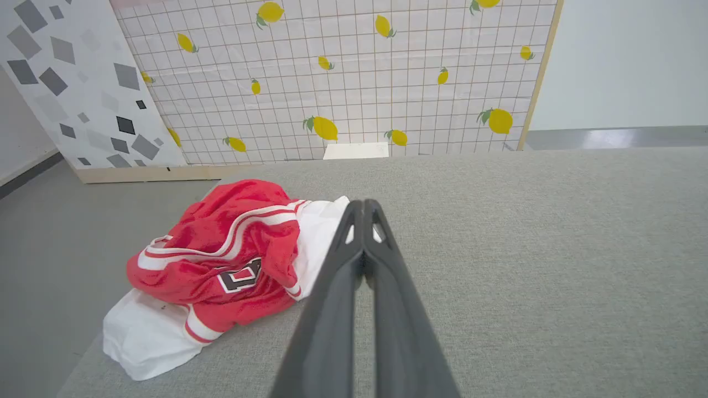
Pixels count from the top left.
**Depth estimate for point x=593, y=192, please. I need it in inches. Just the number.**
12.7

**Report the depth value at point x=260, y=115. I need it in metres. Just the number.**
0.931

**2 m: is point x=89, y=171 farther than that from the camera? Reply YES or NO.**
NO

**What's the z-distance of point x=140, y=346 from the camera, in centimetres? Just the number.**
20.8

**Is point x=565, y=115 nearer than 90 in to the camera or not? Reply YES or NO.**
YES

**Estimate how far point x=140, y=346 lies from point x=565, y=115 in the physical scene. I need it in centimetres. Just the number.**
138.1

